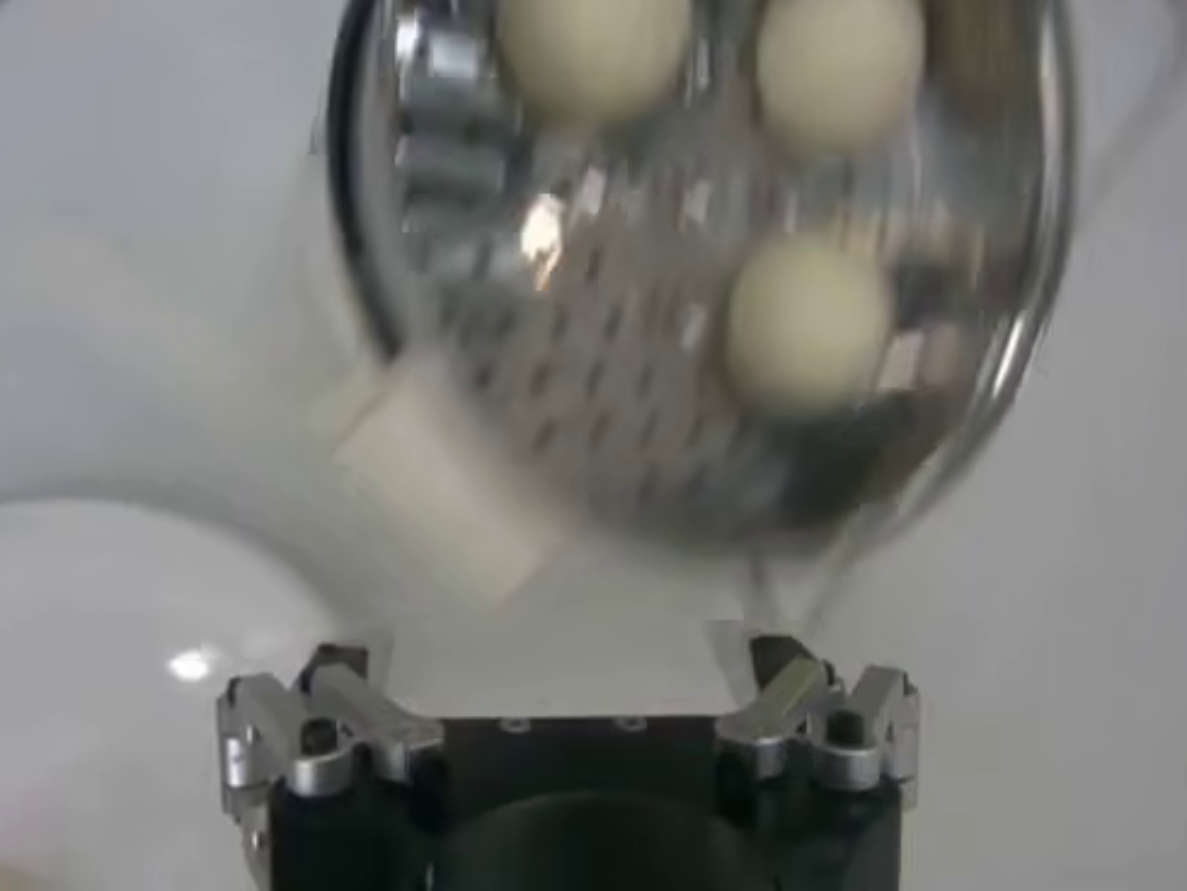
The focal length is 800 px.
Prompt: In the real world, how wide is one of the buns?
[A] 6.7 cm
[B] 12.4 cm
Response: A

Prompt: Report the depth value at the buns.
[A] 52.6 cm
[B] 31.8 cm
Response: B

